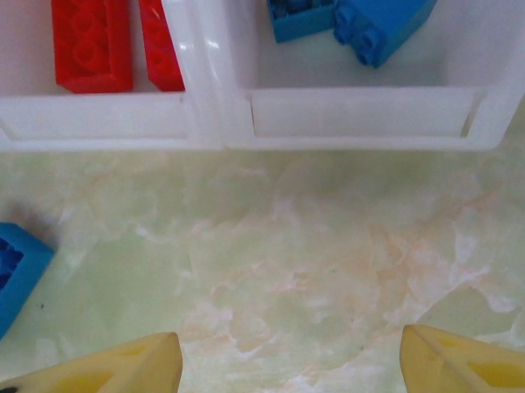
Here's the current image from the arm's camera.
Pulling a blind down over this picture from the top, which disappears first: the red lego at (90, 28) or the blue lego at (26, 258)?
the red lego
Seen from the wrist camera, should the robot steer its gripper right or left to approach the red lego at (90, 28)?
left
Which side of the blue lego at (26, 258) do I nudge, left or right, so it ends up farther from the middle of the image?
right
